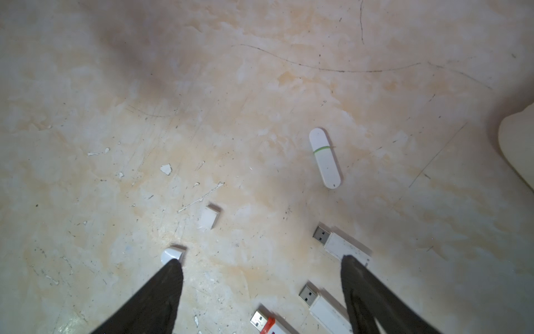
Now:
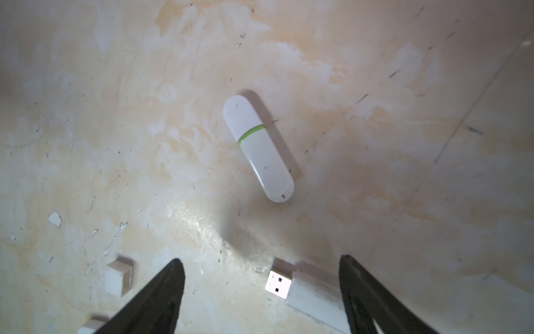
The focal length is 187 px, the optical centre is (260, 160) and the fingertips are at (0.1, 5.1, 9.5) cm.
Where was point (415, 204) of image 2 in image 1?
[398, 205]
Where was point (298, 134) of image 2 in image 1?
[344, 157]
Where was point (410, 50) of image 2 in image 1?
[402, 133]
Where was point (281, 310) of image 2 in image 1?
[317, 255]
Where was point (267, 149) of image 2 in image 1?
[330, 159]
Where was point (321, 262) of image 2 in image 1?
[346, 229]
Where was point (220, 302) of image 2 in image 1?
[278, 246]
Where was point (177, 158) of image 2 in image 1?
[271, 151]
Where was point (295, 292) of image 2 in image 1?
[331, 241]
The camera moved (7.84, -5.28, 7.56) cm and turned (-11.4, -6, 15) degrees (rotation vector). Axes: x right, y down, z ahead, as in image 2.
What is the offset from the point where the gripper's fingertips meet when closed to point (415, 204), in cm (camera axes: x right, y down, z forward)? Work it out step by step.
Same point in image 1: (398, 205)
Lens distortion: small
Corrected for the turn = (398, 205) rotated by (11.4, 6, -15) degrees = (432, 127)
Parallax in y = 127 - 204 = -77 px
Pixels from centre = 127 - 160 = -33 px
Depth = (focal length · move down - pixels from centre · move ahead) / parallax = (187 · (-5.28) - (-33) · 7.56) / (-77) = (-987.36 - (-249.48)) / (-77) = -737.88 / (-77) = 9.6 cm
Right of the camera ≈ 7.9 cm
Down from the camera ≈ 2.1 cm
Offset = (right, down, depth) - fingertips = (7.9, 2.1, 9.6) - (0.1, 5.1, 9.5) = (7.8, -3.0, 0.1) cm
Would closing now pinch that exact spot? no
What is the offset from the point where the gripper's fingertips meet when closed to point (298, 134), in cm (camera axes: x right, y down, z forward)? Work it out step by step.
Same point in image 1: (344, 157)
Lens distortion: small
Corrected for the turn = (344, 157) rotated by (11.4, 6, -15) degrees = (363, 92)
Parallax in x = 363 - 298 = 65 px
Pixels from centre = 363 - 260 = 103 px
Depth = (focal length · move right - pixels from centre · move ahead) / parallax = (187 · 7.84 - 103 · 7.56) / 65 = (1466.08 - 778.68) / 65 = 687.4 / 65 = 10.6 cm
Right of the camera = (x - centre x) · depth / focal length = (298 - 260) · 10.6 / 187 = 2.2 cm
Down from the camera = (y - centre y) · depth / focal length = (134 - 160) · 10.6 / 187 = -1.5 cm
Offset = (right, down, depth) - fingertips = (2.2, -1.5, 10.6) - (0.1, 5.1, 9.5) = (2.1, -6.6, 1.1) cm
Would closing now pinch that exact spot? no
